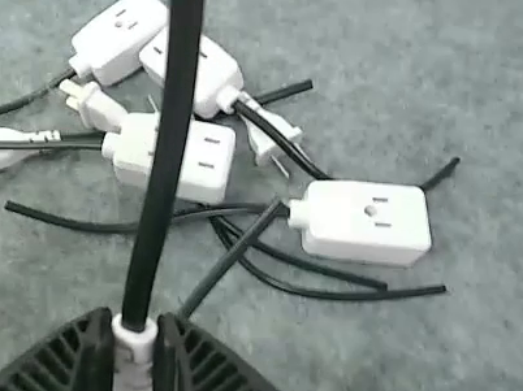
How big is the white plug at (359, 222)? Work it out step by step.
Physical size: about 5.6 cm
Endpoints: (289, 216), (429, 228)
Size in pixels = sqrt((429 - 289)^2 + (228 - 216)^2) = 141 px
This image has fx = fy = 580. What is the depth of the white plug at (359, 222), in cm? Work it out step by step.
Distance from the camera = focal length * physical size / size in pixels = 580 * 5.6 / 141 = 23.0 cm
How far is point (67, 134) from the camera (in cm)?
29.2
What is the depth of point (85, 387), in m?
0.114
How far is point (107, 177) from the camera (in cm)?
28.5
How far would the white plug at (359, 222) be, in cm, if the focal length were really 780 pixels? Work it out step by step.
Distance from the camera = focal length * physical size / size in pixels = 780 * 5.6 / 141 = 31.0 cm
